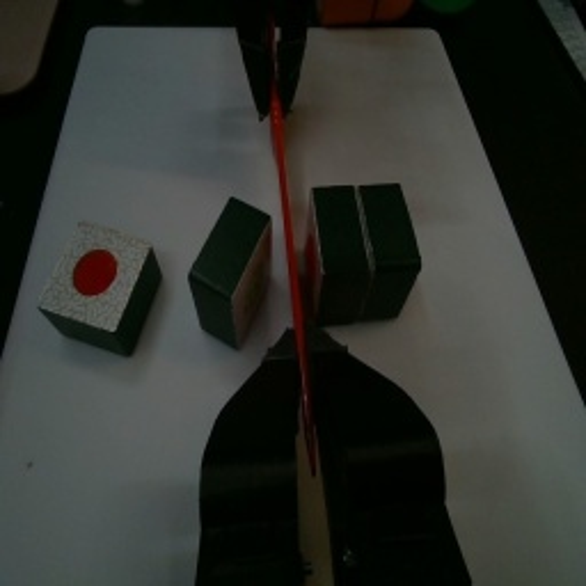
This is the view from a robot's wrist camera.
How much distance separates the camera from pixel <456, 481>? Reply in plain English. The depth of pixel <456, 481> is 14.4 cm.
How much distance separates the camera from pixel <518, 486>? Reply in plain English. The depth of pixel <518, 486> is 14.4 cm.
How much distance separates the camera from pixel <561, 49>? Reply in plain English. The depth of pixel <561, 49> is 27.4 cm.
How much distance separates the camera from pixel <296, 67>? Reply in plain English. The depth of pixel <296, 67> is 18.7 cm.
